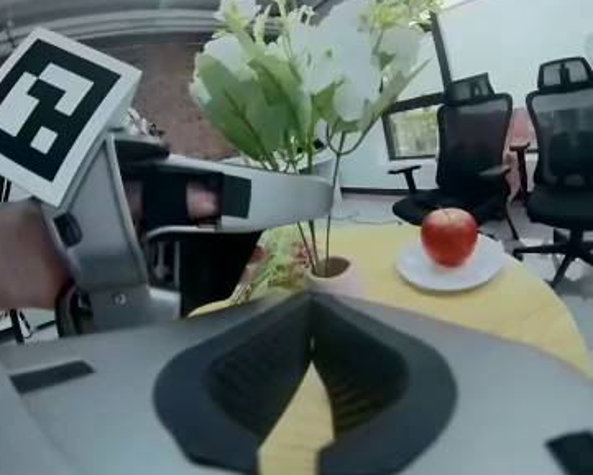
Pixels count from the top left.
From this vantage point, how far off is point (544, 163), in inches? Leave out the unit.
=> 38.4
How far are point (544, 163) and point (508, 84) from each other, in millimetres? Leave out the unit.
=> 1355
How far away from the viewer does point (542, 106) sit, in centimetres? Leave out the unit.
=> 89.1
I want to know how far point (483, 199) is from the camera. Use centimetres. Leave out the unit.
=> 105.4
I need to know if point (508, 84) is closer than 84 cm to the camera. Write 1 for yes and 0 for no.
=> 0
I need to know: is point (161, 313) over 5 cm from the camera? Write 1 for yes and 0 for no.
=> 1
